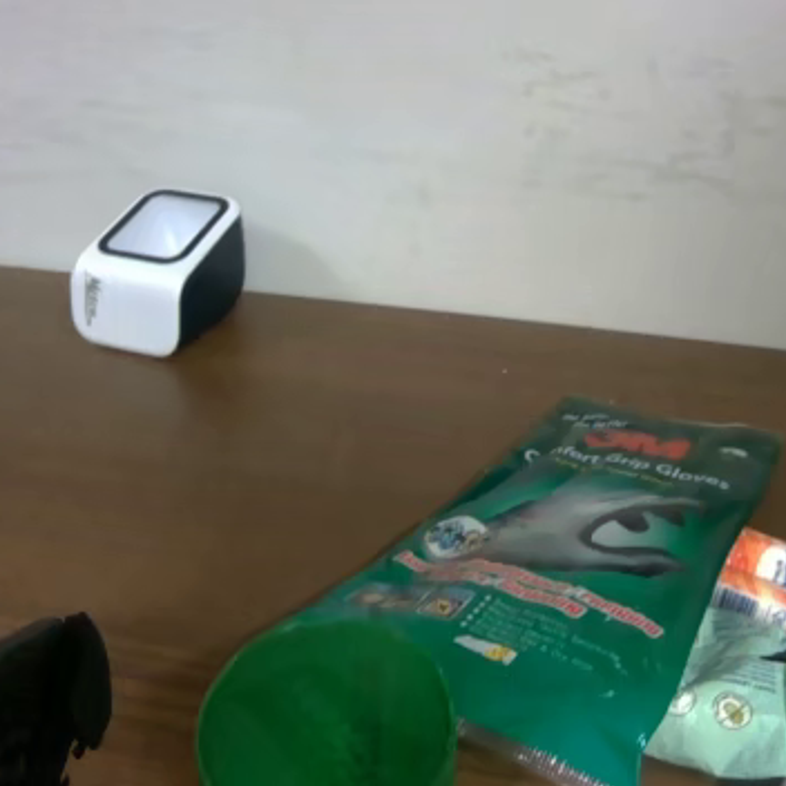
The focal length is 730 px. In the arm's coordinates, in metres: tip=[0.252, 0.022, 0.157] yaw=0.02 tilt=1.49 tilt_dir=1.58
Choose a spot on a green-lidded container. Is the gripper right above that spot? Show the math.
Green-lidded container: at (327, 729)
Going straight down, the gripper lands: below the picture
Error right in the picture ≈ -0.025 m
Error up in the picture ≈ 0.055 m
Picture right, in the arm's axes = (cos(yaw), sin(yaw)) = (cos(0.02), sin(0.02)) = (1.000, 0.020)
Picture up, in the arm's axes = (-sin(yaw), cos(yaw)) = (-0.020, 1.000)
Move = error right × picture right + error up × picture up = -0.025 × (1.000, 0.020) + 0.055 × (-0.020, 1.000) = (-0.026, 0.054) m
Goal = tip + move = (0.252, 0.022) + (-0.026, 0.054) = (0.226, 0.076) m
Distance to move = √((-0.026)² + 0.054²) = 0.060 m
Lined up (within 0.02 m)? 0.060 ≥ 0.02, so no
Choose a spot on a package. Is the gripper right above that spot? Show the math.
Package: at (550, 579)
Going straight down, the gripper lands: below the picture
Error right in the picture ≈ 0.048 m
Error up in the picture ≈ 0.147 m
Picture right, in the arm's axes = (cos(yaw), sin(yaw)) = (cos(0.02), sin(0.02)) = (1.000, 0.020)
Picture up, in the arm's axes = (-sin(yaw), cos(yaw)) = (-0.020, 1.000)
Move = error right × picture right + error up × picture up = 0.048 × (1.000, 0.020) + 0.147 × (-0.020, 1.000) = (0.045, 0.148) m
Goal = tip + move = (0.252, 0.022) + (0.045, 0.148) = (0.297, 0.170) m
Distance to move = √(0.045² + 0.148²) = 0.155 m
Lined up (within 0.02 m)? 0.155 ≥ 0.02, so no
